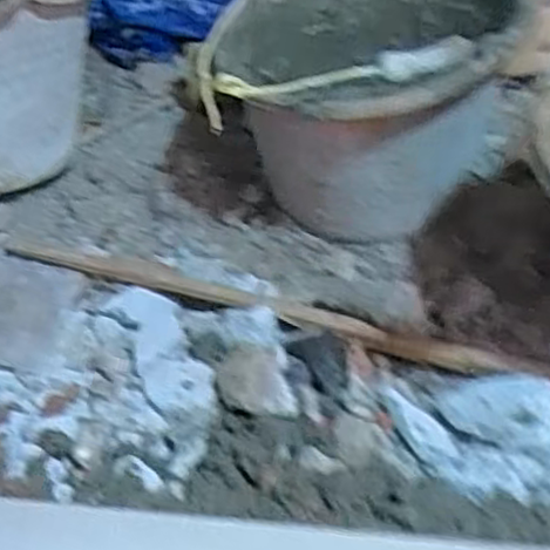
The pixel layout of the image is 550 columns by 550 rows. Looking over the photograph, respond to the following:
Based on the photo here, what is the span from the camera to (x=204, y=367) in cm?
66.6

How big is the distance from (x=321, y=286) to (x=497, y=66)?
0.235 meters

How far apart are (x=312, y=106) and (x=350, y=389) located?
0.222m

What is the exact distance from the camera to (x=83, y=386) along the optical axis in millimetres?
675

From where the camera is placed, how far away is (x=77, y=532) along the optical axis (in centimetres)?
49.9

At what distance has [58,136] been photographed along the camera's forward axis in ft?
2.796

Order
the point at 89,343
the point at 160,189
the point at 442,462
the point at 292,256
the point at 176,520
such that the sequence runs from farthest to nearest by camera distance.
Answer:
the point at 160,189
the point at 292,256
the point at 89,343
the point at 442,462
the point at 176,520

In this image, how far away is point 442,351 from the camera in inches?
26.58

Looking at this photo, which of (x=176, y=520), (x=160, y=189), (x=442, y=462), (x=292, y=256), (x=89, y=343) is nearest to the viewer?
(x=176, y=520)

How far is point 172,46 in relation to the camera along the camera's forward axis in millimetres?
1104

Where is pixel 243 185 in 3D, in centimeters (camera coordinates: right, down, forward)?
(-3.6, -9.6, 88.7)

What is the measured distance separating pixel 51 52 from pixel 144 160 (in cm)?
17.6

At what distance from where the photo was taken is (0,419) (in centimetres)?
62.9

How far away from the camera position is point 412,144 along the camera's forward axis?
0.697 metres

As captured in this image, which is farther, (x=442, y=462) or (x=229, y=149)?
(x=229, y=149)

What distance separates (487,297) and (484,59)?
0.204 m

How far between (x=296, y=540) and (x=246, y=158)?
0.514m

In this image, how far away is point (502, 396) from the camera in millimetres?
627

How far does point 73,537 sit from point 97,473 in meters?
0.074

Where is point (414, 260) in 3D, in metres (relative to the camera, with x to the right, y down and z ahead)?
(0.125, -0.013, 0.787)

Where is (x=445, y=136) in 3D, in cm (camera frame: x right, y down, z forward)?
(13.7, -11.5, 70.7)

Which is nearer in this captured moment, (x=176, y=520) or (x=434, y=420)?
(x=176, y=520)

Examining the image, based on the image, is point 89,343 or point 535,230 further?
point 535,230
